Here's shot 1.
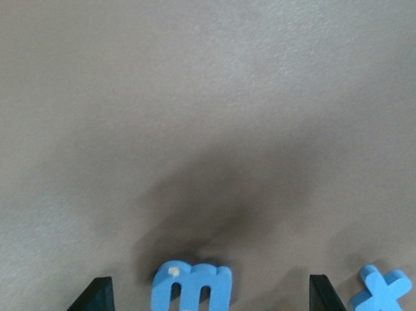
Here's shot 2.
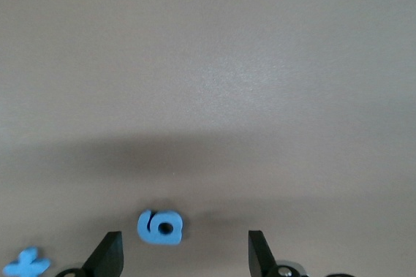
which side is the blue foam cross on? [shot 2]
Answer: left
